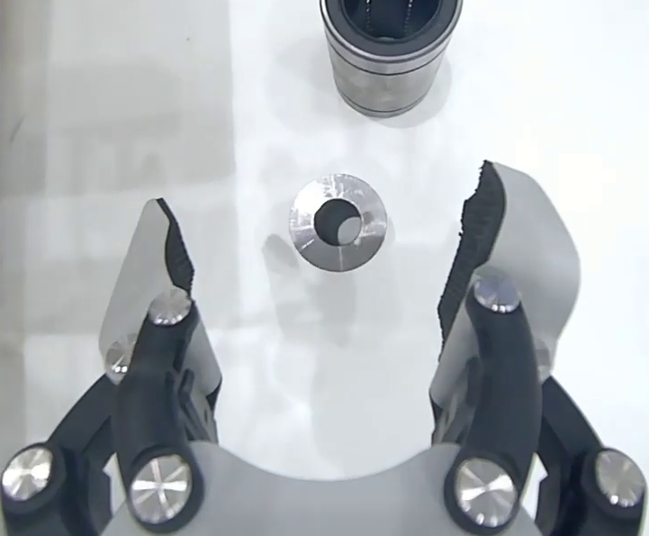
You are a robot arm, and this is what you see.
### What's the distance between the small metal bushing at (336, 222) and the table at (392, 23)? Roughly is fine. Don't use digits.
One hundred four millimetres

### Which is nearer to us in this shot, the spot at (77, 352) or the small metal bushing at (336, 222)?
The small metal bushing at (336, 222)

### How far off is the spot at (572, 278) from the spot at (640, 350)? Roughly is fine. Don't use digits.
One hundred fifty-three millimetres

